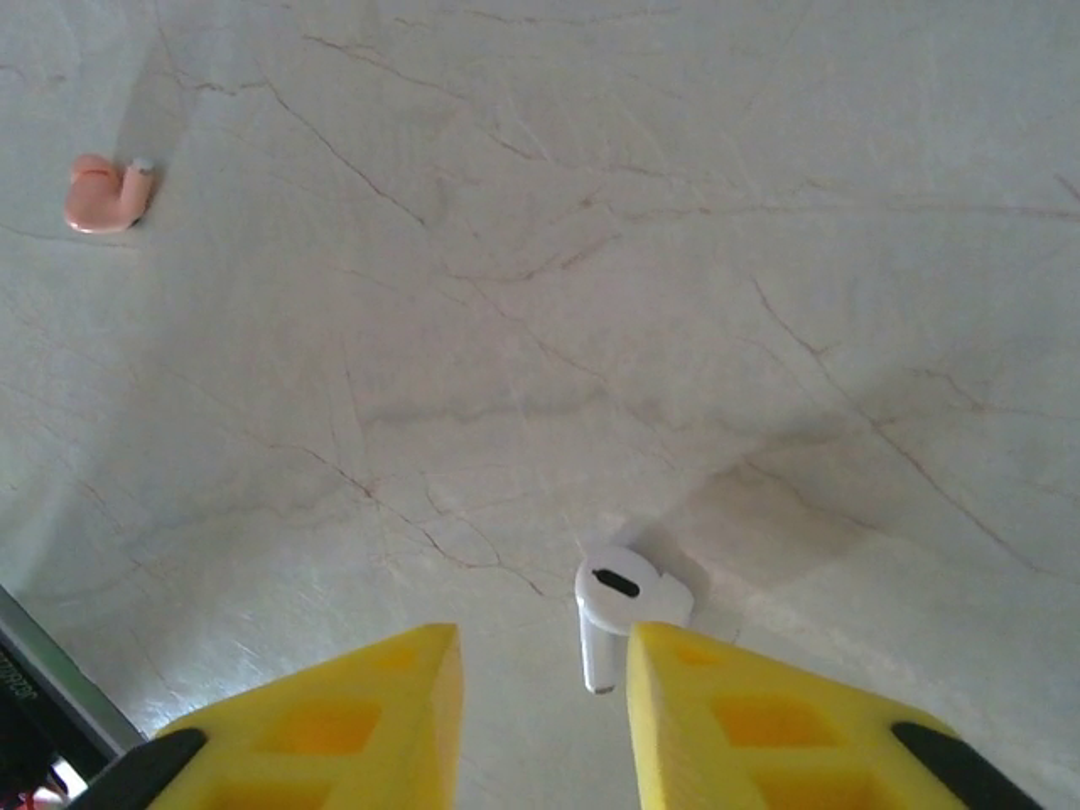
Sweeping the pink earbud near 107,203 away from the white earbud near 620,591 means moving it which way in the image, right or left?
1) right
2) left

2) left

To find the pink earbud near 107,203 in the image after spotting the white earbud near 620,591, should I look left or right?
1) left
2) right

1) left

Does the pink earbud near 107,203 fail to be farther from the lens than the white earbud near 620,591?
1) no
2) yes

1) no

For a loop over y counting up from 0 in top-left-origin pixel coordinates, which is reached first, the white earbud near 620,591 or the pink earbud near 107,203?
1) the pink earbud
2) the white earbud

1) the pink earbud

Calling sorted(objects, key=lambda o: o.y) on pixel coordinates with y pointing down, which is last, the pink earbud near 107,203 or the white earbud near 620,591?
1) the white earbud
2) the pink earbud

1) the white earbud

